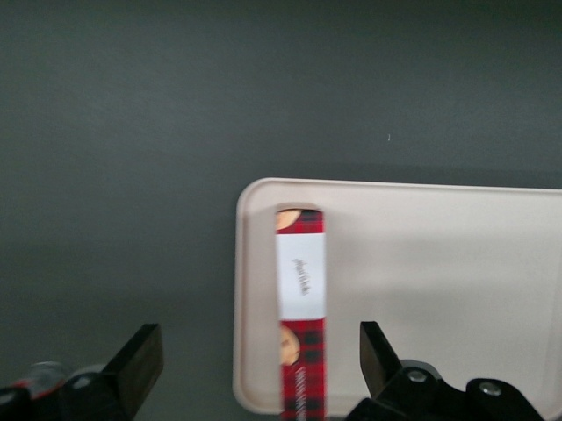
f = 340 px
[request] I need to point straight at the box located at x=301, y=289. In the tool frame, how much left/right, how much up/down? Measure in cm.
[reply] 2.8 centimeters right, then 2.9 centimeters down
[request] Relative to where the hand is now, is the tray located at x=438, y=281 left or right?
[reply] right
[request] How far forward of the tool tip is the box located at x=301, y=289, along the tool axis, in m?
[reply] about 0.116 meters
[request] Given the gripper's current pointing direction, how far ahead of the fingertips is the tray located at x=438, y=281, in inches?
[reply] about 7.8 inches
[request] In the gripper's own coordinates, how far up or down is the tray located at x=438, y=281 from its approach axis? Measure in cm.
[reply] 5.3 centimeters down
